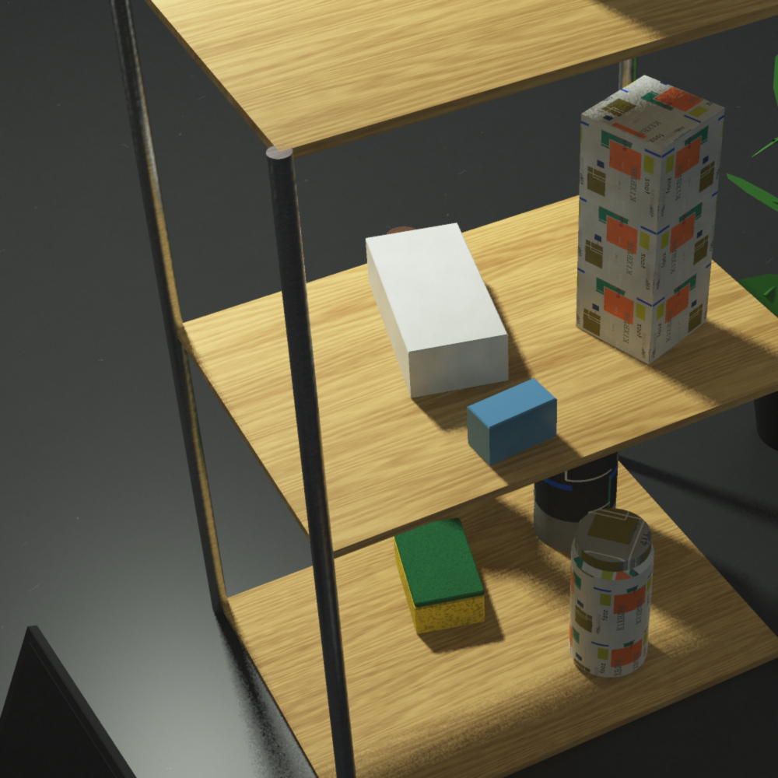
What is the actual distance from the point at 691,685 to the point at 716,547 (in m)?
0.18

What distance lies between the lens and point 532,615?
1.51m

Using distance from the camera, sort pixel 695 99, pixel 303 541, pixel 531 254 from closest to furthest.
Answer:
pixel 695 99 → pixel 531 254 → pixel 303 541

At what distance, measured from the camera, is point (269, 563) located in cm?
159.1

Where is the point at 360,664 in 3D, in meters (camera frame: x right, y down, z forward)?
(-0.025, 0.239, 1.482)

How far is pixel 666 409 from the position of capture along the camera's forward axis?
123.8cm

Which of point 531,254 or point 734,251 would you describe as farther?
point 734,251

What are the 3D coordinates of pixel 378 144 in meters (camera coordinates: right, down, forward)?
(-0.013, -0.309, 2.149)

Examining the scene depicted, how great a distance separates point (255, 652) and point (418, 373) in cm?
37.5

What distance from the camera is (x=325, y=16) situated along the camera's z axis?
1058 millimetres

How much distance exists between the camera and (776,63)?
4.880 feet

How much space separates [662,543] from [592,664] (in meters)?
0.18

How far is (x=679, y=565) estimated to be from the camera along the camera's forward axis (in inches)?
61.15

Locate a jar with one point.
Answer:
(611,592)

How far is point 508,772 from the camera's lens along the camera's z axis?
1389mm

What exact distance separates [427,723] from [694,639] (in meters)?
0.25

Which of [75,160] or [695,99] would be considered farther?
[75,160]

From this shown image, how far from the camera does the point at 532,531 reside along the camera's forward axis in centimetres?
159.6

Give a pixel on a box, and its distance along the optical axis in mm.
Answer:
(646, 215), 1200 mm
